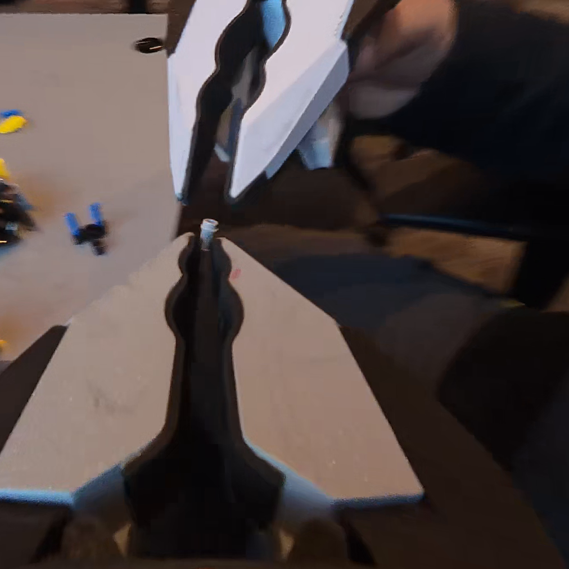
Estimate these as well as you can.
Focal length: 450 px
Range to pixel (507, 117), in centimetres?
Somewhere near 32.3 centimetres.
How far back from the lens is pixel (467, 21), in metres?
Roughly 0.278 metres.
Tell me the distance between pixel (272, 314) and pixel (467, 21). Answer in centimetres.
About 25.7 centimetres, straight-line.
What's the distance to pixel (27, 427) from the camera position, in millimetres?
The depth is 67 millimetres.
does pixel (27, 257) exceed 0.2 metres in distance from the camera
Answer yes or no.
Yes
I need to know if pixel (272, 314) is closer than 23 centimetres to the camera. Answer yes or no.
Yes
